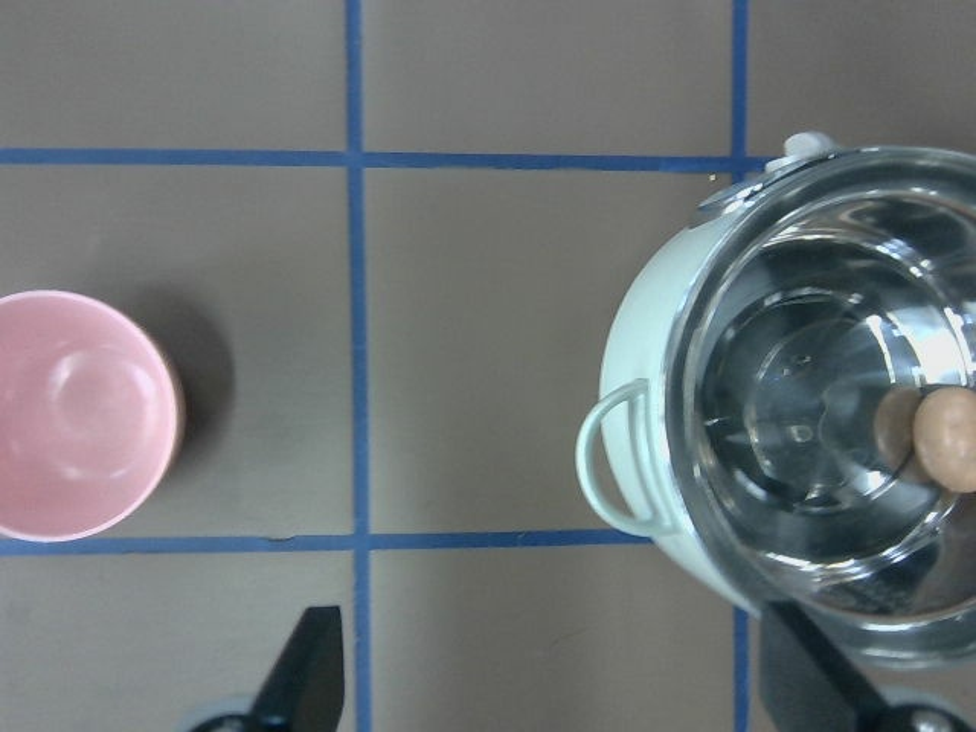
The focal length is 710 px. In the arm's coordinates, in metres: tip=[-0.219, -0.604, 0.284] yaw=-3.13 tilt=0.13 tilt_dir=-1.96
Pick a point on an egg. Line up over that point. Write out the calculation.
Egg: at (943, 427)
Going straight down, the gripper lands at: (489, 466)
Error right in the picture ≈ 0.249 m
Error up in the picture ≈ 0.026 m
Picture right, in the arm's axes = (cos(yaw), sin(yaw)) = (cos(-3.13), sin(-3.13)) = (-1.000, -0.012)
Picture up, in the arm's axes = (-sin(yaw), cos(yaw)) = (0.012, -1.000)
Move = error right × picture right + error up × picture up = 0.249 × (-1.000, -0.012) + 0.026 × (0.012, -1.000) = (-0.249, -0.029) m
Target = tip + move = (-0.219, -0.604) + (-0.249, -0.029) = (-0.468, -0.633) m
Length of the move = √((-0.249)² + (-0.029)²) = 0.251 m
Lined up to begin with (within 0.02 m)? 0.251 ≥ 0.02, so no
